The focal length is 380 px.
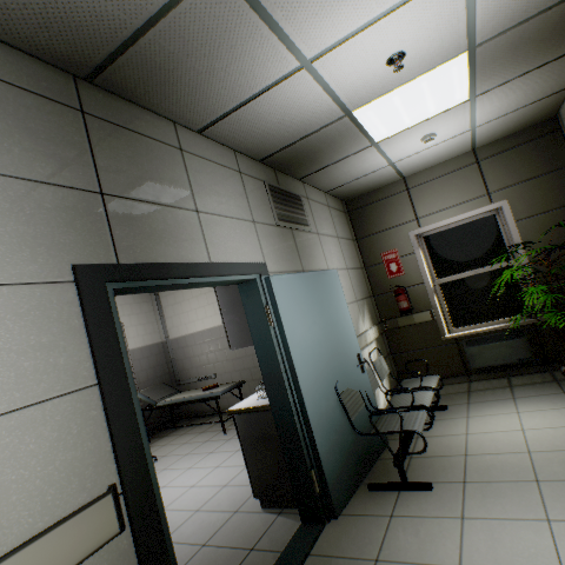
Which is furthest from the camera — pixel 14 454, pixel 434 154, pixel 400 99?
pixel 434 154

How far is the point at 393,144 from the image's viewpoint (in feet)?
14.9

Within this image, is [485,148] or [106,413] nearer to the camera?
[106,413]

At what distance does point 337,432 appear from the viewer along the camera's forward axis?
3407 millimetres

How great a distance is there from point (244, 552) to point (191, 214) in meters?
2.63

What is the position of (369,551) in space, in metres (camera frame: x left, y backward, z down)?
(-0.58, -2.62, 1.84)

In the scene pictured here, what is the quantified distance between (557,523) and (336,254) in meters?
3.55

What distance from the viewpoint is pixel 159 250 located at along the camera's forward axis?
7.42ft

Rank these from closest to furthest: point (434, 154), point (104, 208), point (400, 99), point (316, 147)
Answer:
1. point (104, 208)
2. point (400, 99)
3. point (316, 147)
4. point (434, 154)

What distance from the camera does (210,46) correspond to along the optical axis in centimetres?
214

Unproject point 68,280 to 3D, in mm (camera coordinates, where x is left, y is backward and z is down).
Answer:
(993, -1677, -9)

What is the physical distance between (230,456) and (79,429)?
4127 mm

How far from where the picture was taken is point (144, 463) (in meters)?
1.73

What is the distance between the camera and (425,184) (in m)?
6.03

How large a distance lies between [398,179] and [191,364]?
561 cm

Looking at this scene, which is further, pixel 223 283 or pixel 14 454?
pixel 223 283

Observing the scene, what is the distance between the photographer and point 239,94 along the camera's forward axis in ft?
8.77

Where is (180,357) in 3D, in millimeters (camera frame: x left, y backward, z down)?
(2336, -8395, 1694)

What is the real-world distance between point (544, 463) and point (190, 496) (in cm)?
347

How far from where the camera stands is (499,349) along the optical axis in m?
5.58

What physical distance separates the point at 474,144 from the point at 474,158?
0.26 m

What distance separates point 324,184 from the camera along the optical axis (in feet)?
17.3

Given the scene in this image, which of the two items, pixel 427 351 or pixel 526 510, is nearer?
pixel 526 510
